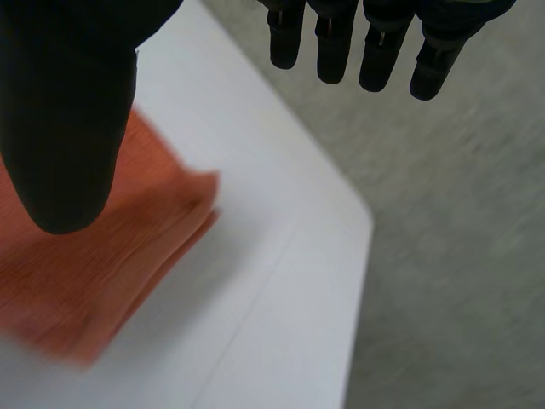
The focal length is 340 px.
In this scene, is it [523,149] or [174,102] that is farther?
[523,149]

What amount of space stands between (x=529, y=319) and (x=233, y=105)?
67.3cm

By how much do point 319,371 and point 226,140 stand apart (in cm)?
26.6

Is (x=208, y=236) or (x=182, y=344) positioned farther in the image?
(x=208, y=236)

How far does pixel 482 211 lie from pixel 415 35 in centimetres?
32.1

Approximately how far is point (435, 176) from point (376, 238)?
16.5 centimetres

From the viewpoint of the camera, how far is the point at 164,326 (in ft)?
0.729

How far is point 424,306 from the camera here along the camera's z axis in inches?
27.67

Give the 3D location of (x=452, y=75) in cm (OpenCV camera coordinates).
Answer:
(28.5, -19.7, 51.8)

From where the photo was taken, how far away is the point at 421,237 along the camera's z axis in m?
0.642

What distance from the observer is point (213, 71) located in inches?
18.76

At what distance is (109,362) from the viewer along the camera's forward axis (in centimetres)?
18.8

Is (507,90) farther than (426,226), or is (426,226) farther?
(426,226)

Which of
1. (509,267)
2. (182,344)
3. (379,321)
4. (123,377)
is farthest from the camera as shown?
(379,321)

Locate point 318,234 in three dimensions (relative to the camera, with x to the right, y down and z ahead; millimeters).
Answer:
(63, 43, 440)

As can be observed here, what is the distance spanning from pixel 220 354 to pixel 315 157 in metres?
0.414

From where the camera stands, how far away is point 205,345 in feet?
0.778

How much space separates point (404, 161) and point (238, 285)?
0.432 metres

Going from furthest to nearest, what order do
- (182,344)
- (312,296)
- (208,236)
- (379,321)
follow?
(379,321) → (312,296) → (208,236) → (182,344)

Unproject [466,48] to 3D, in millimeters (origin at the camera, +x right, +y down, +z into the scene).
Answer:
(294, -229, 497)

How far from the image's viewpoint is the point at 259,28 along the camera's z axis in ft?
1.931

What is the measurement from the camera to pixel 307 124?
63.0cm

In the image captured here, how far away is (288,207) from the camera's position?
0.421m
